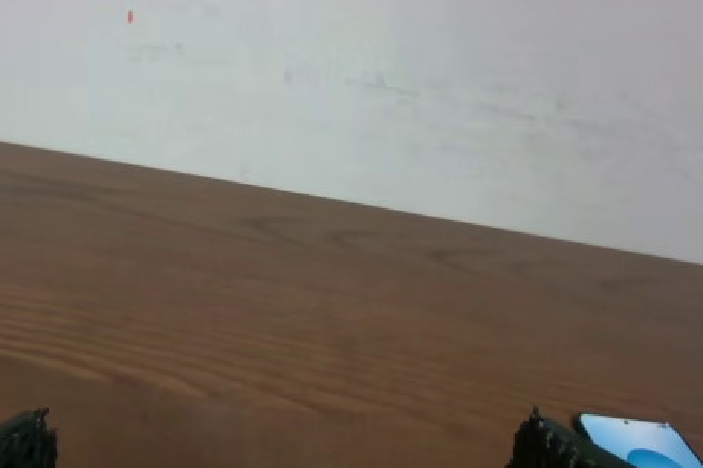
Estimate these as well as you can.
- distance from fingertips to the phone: 35.7 cm
